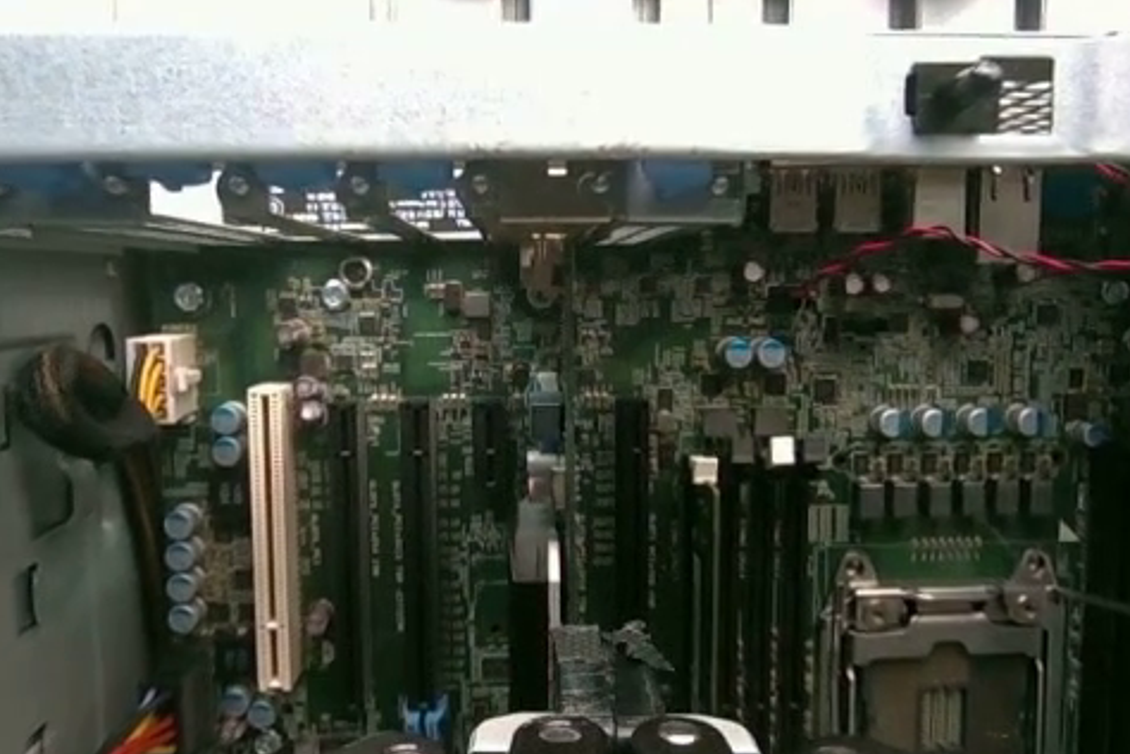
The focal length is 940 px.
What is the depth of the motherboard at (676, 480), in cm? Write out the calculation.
True size ~ 27.2 cm
Endpoints: (166, 477), (1084, 484)
Size in the image = sqrt((1084 - 166)**2 + (484 - 477)**2) = 918 px
Distance from the camera = focal length * true size / size in the image = 940 * 27.2 / 918 = 27.9 cm
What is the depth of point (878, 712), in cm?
28.2
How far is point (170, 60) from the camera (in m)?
0.116
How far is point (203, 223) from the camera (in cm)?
18.6
